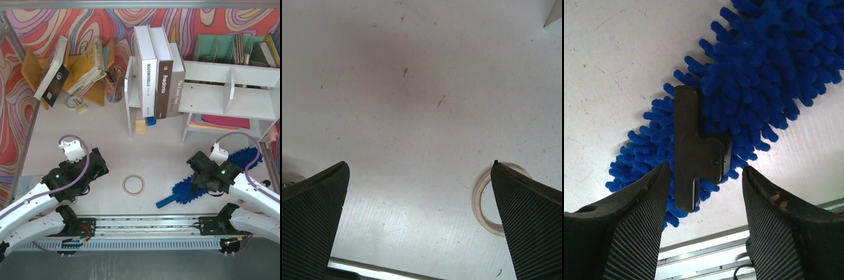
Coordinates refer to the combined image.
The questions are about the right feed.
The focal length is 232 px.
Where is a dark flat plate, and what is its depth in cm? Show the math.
Location: (695, 153)
Edges: (674, 149), (731, 149)
Apparent span = 731 - 674 = 57 px
Real span ~ 4.5 cm
Depth = focal length * real span / apparent span = 232 * 4.5 / 57 = 18.3 cm
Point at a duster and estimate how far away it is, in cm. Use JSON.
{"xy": [785, 76], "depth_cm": 15.2}
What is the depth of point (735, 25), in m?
0.146
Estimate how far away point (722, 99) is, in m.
0.165
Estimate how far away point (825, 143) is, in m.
0.207
